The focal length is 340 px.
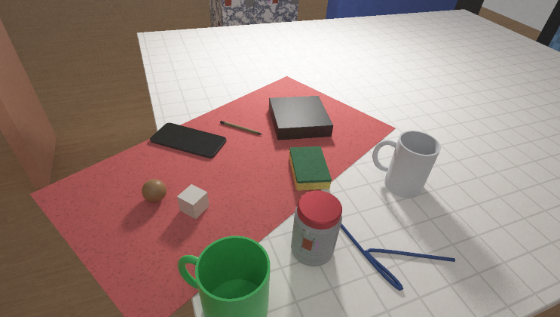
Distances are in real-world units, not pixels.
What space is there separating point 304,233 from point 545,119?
0.810m

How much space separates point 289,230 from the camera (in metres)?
0.570

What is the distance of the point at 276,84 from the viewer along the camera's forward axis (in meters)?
0.946

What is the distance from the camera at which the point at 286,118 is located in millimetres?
764

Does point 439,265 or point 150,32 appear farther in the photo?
point 150,32

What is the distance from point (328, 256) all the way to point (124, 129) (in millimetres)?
2068

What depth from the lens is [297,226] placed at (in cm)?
48.1

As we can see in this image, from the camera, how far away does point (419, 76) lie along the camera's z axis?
1.037 m

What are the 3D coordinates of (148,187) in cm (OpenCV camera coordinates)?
(-21.8, 4.8, 57.7)

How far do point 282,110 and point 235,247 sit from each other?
41.7 centimetres

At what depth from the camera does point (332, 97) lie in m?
0.909

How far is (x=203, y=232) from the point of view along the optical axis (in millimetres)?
557

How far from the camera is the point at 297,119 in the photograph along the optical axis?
2.507ft

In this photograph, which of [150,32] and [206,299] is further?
[150,32]

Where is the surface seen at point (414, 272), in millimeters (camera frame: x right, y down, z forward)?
(208, 176, 518)

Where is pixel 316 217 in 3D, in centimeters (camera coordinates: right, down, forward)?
(5.0, 8.0, 45.8)

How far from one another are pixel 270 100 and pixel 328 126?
16.1 centimetres

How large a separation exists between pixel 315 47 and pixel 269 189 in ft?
2.283

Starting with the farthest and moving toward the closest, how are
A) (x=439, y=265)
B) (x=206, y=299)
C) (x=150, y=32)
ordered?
(x=150, y=32) > (x=439, y=265) > (x=206, y=299)

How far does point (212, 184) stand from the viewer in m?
0.642

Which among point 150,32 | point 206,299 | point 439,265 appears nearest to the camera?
point 206,299

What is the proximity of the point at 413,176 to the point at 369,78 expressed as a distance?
48.4 centimetres
